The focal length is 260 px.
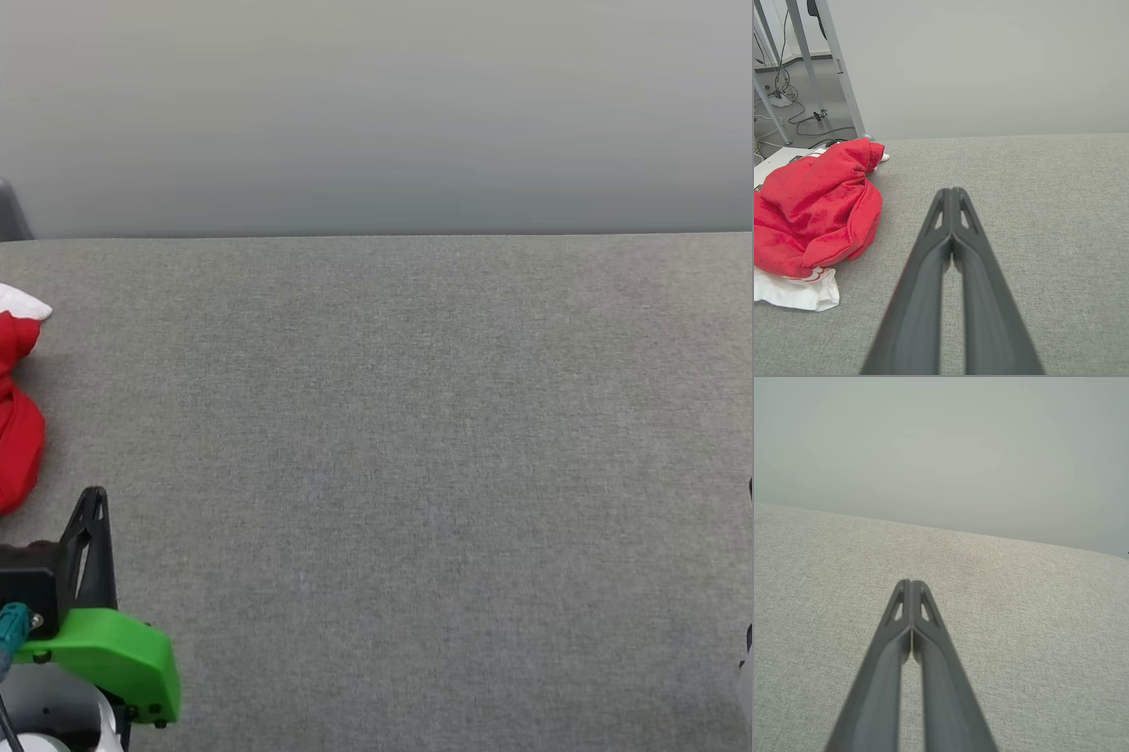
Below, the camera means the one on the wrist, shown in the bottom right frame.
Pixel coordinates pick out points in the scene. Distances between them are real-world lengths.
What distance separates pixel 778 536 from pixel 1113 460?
0.636 metres

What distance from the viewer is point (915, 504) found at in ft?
2.135

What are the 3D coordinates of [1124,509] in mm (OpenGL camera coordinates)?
(396, 119, -610)

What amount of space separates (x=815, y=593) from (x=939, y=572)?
0.160m

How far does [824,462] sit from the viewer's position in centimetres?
60.8

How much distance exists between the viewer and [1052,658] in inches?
10.60

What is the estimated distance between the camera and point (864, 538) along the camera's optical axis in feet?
1.271

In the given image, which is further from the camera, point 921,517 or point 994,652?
point 921,517

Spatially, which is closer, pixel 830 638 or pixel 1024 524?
pixel 830 638

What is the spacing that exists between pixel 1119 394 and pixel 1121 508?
23.0 centimetres

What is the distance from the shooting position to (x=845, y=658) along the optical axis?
0.736 ft

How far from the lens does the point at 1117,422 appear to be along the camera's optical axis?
50.9 centimetres

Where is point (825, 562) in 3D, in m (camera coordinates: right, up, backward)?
(-0.154, 0.002, -0.321)

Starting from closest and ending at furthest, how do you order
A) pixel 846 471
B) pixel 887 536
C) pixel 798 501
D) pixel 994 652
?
pixel 994 652, pixel 887 536, pixel 846 471, pixel 798 501

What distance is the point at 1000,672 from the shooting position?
0.244 metres

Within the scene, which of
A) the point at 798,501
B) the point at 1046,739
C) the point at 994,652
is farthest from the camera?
the point at 798,501

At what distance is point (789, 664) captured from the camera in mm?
210

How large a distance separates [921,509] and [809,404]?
1.155ft

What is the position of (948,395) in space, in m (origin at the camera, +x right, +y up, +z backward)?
(0.014, 0.330, -0.501)

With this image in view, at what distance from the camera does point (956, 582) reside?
33.6 centimetres

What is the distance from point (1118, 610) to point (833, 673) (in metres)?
0.346

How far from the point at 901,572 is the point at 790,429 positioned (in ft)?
1.691

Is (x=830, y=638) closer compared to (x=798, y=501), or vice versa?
(x=830, y=638)
